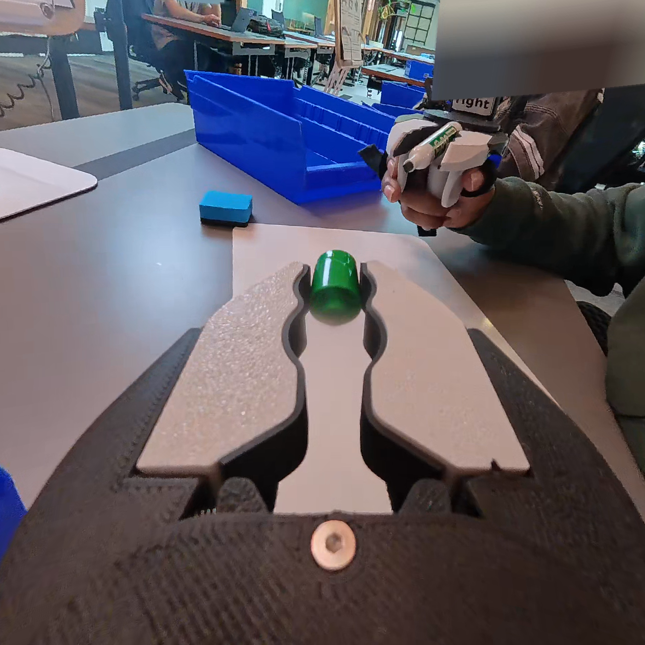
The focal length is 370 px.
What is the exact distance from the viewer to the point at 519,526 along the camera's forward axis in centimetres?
5.8

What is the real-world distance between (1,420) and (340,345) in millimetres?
199

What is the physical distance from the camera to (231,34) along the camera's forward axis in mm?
2783

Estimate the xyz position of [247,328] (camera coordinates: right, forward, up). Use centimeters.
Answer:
(-1.9, 9.5, -0.1)

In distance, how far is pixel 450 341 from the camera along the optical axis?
0.297ft

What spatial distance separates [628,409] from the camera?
27.1 centimetres

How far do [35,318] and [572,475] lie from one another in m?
0.30

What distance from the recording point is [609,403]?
0.29 m

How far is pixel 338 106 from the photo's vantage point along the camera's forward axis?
0.60 metres

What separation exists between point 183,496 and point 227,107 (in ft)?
1.81

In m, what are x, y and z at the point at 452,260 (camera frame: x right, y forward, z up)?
(0.153, 0.424, 0.076)

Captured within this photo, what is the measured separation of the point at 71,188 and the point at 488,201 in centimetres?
44.3

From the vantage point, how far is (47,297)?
274mm

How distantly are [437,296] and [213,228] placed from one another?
0.24 metres

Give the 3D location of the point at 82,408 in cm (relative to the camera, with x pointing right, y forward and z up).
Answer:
(-13.1, 21.3, -4.5)

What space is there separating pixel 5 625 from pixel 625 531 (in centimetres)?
8.5

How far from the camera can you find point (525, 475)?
6.4 cm

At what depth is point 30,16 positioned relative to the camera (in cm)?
31.0
